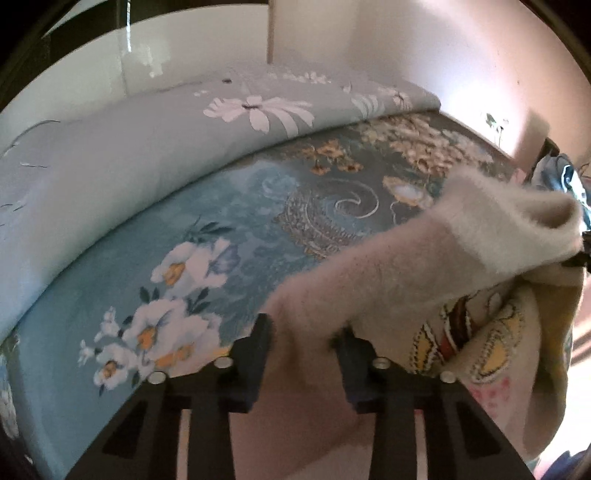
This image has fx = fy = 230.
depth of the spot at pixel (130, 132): 30.5 cm.
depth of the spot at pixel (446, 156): 41.6 cm.
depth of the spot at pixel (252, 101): 36.5 cm.
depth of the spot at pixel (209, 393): 6.1 cm.
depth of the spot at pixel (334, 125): 40.5 cm.
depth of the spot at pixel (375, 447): 4.4 cm.
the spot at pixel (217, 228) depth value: 24.8 cm.
